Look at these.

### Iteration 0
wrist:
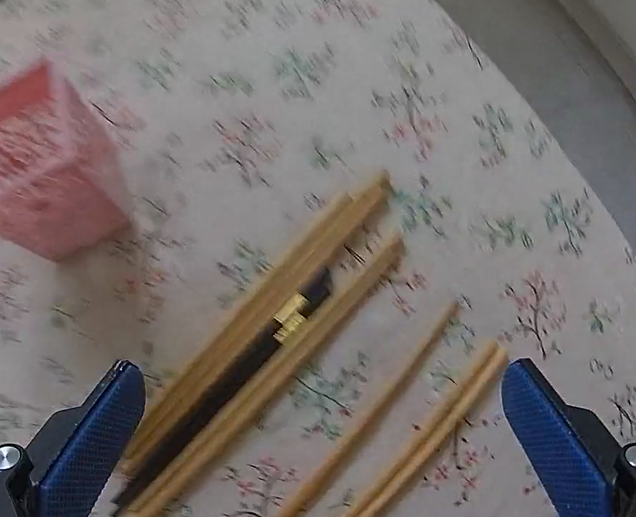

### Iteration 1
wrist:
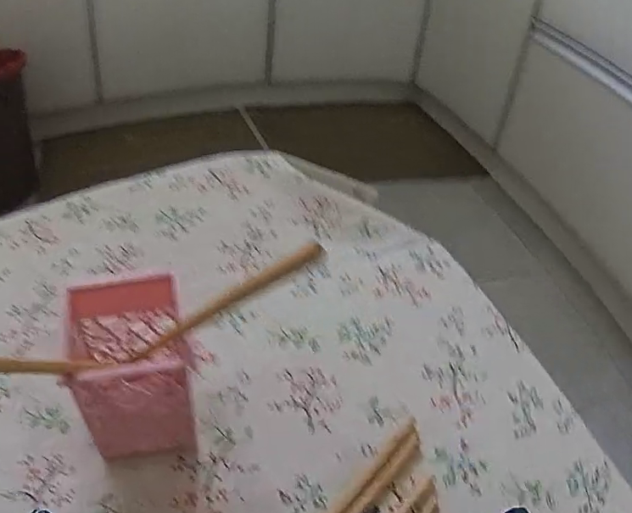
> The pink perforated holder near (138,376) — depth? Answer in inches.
10.4 inches.
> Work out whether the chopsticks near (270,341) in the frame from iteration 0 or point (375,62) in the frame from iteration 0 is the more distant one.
Point (375,62) in the frame from iteration 0.
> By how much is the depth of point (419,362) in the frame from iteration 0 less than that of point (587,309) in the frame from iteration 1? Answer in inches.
24.6 inches.
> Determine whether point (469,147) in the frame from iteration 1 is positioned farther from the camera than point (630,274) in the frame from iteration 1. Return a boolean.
True
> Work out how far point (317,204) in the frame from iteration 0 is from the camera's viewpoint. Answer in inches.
11.7 inches.
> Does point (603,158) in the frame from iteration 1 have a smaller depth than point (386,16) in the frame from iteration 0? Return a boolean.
False
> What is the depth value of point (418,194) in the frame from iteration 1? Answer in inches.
42.9 inches.
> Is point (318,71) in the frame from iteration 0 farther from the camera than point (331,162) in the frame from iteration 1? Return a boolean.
False
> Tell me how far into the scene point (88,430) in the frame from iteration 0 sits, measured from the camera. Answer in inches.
3.1 inches.
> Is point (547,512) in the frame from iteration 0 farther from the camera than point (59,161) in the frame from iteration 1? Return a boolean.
False
